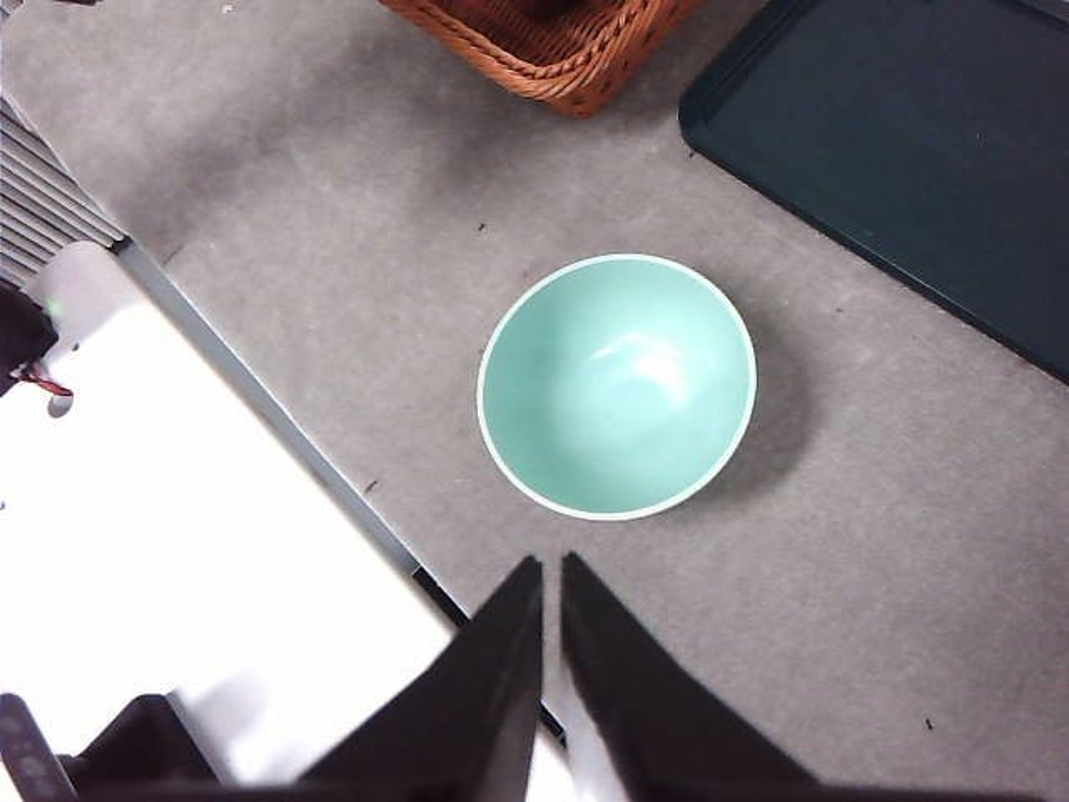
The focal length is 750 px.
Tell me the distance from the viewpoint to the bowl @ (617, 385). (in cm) The camera is 37.7 cm from the bowl @ (617, 385).
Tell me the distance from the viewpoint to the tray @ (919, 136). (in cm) The camera is 37.1 cm from the tray @ (919, 136).
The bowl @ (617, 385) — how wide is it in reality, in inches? I'd put it at 5.0 in.
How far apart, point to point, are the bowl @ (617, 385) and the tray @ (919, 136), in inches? 7.5 in or so.
